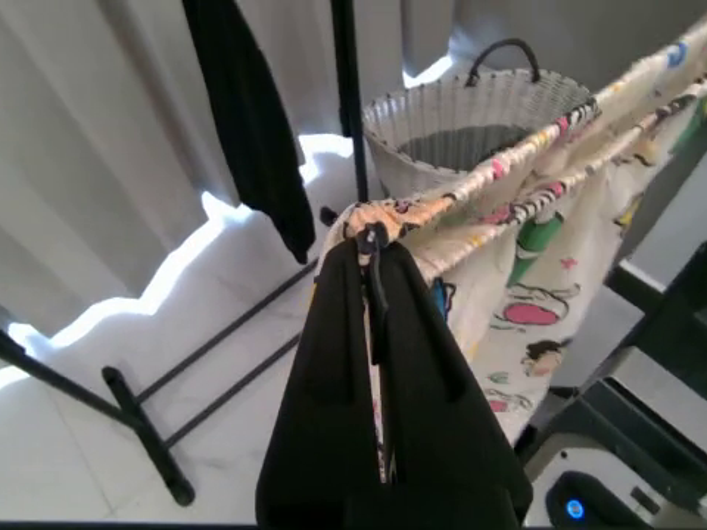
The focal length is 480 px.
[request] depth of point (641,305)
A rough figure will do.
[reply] 1.18 m
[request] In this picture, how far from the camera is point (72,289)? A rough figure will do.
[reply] 1.13 m
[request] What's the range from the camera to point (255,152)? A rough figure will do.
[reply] 0.75 m
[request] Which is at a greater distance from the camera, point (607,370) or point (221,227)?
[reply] Point (221,227)
